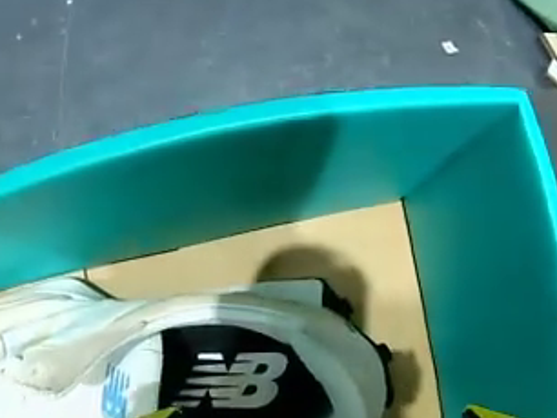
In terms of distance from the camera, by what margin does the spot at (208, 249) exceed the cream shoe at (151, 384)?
101 mm
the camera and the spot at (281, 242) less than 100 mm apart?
no
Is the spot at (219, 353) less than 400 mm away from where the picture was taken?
yes
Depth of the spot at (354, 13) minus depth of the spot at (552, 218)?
1103 mm
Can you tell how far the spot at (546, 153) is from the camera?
110 mm
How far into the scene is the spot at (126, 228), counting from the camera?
171 mm
